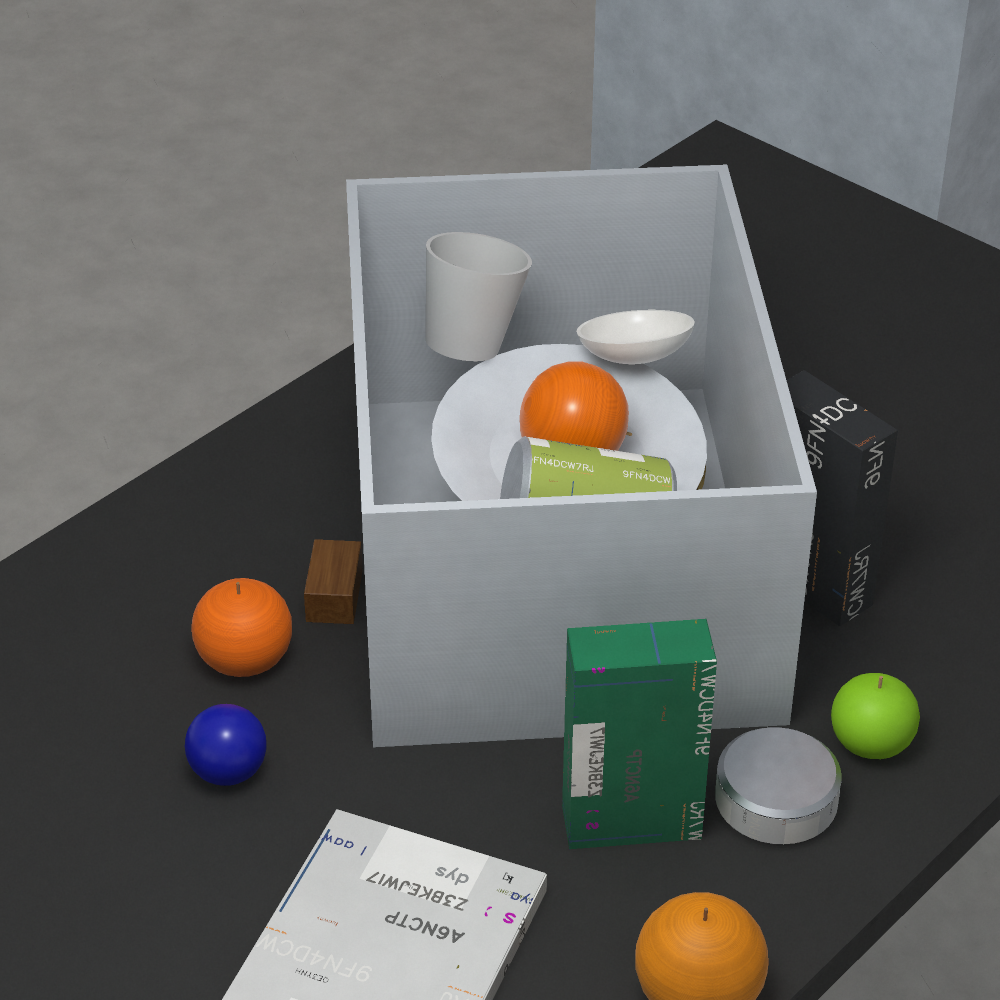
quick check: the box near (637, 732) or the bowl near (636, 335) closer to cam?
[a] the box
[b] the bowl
a
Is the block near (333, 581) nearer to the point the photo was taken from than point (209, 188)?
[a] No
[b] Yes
b
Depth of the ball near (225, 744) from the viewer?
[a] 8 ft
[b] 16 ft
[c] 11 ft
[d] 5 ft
d
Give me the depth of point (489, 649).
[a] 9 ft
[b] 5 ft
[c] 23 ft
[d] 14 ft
b
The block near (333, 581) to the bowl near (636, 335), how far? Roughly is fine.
1 ft
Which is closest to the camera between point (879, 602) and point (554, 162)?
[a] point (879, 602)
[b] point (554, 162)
a
